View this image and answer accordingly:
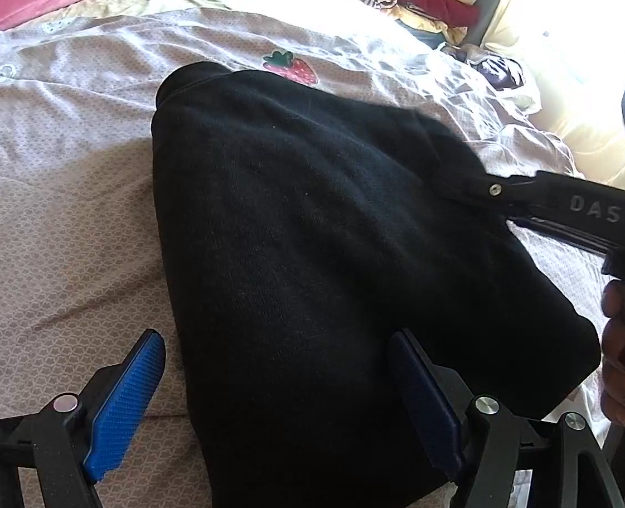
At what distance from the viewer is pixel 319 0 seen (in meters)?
0.748

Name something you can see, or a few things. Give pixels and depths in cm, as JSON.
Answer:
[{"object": "black garment", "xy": [331, 272], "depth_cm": 12.5}]

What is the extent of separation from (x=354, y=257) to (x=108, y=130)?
0.200m

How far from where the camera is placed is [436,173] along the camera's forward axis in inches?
6.78

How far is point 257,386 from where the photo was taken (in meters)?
0.096

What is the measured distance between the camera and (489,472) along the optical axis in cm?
5.2

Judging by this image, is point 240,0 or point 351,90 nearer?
point 351,90

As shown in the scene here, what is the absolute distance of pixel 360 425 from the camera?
9.8cm

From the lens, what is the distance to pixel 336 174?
149 millimetres

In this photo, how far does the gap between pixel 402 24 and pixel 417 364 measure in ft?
5.500

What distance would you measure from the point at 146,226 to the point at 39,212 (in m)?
0.069

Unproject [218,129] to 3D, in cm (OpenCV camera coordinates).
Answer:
(-4.3, -5.9, 15.0)

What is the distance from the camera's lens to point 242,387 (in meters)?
0.095

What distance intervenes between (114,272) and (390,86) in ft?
1.096

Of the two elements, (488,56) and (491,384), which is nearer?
(491,384)

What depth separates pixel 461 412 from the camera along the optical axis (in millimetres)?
72

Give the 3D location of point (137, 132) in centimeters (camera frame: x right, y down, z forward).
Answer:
(-12.2, -8.6, 20.9)

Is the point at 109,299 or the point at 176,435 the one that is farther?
the point at 109,299
